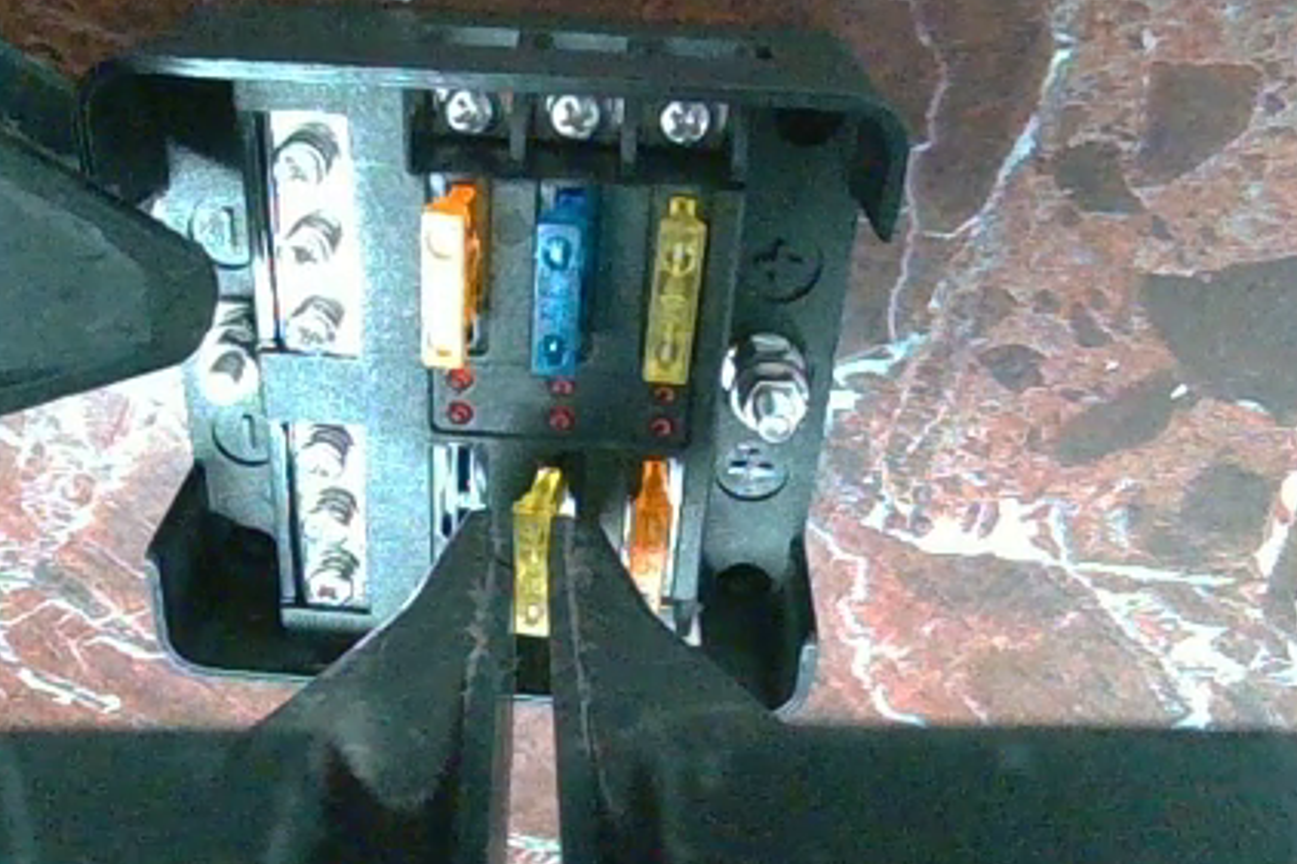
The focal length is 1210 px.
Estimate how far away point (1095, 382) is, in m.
0.17
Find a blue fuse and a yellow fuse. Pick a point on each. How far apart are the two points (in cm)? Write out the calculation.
Blue fuse: pixel (560, 244), depth ~ 13.0 cm
Yellow fuse: pixel (683, 235), depth ~ 13.0 cm
Gap across the image ~ 1.3 cm
Depth gap = 13.0 - 13.0 = 0.0 cm
Total distance = sqrt(gap across the image**2 + depth gap**2) = sqrt(1.3**2 + 0.0**2) = 1.3 cm
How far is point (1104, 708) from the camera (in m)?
0.20
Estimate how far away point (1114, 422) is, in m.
0.17
